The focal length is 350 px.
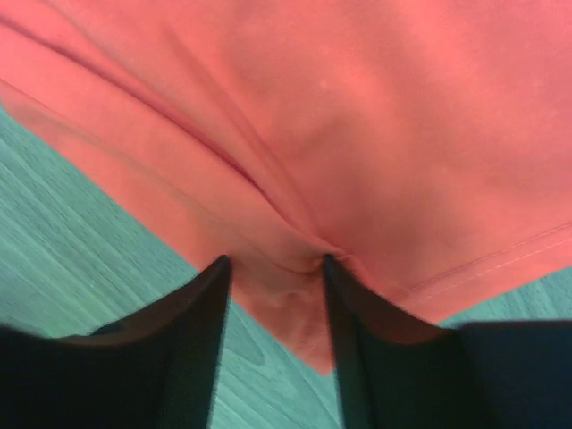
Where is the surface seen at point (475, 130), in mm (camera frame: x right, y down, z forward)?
(67, -31, 126)

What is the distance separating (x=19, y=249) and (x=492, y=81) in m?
0.21

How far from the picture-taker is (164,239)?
0.15 meters

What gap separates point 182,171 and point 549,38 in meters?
0.13

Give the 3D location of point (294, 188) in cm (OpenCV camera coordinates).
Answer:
(0.3, -1.1, 13.9)

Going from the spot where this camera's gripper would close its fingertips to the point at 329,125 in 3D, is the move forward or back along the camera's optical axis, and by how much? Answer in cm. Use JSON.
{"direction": "back", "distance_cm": 2.2}

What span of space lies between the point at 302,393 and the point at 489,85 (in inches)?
6.66

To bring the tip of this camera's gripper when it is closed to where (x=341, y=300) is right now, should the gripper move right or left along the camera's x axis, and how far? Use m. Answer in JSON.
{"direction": "right", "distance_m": 0.021}

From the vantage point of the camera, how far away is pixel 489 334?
0.03 meters

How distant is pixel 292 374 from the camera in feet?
0.61

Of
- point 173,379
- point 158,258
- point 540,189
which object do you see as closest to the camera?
point 173,379

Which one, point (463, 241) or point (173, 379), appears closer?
point (173, 379)

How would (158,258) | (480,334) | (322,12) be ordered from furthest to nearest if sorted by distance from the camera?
(158,258)
(322,12)
(480,334)

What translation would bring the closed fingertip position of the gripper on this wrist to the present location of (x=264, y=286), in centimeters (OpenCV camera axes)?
(-0.5, 1.1, 0.6)

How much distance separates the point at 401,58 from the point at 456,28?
0.02m

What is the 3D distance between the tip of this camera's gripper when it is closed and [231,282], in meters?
0.02

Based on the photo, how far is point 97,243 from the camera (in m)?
0.16

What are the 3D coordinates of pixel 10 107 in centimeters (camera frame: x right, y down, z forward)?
(-10.5, -4.1, 13.2)

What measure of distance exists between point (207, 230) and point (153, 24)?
0.254 ft

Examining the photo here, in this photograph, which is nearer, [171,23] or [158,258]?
[171,23]

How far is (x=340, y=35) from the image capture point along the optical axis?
0.373 feet

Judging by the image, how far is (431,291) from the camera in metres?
0.16

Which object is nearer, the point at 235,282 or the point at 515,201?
the point at 515,201

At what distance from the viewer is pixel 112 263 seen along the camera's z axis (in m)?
0.16

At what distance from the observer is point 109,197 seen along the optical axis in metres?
0.15

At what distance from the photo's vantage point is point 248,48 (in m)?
0.12

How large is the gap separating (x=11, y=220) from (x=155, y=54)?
10.2 centimetres
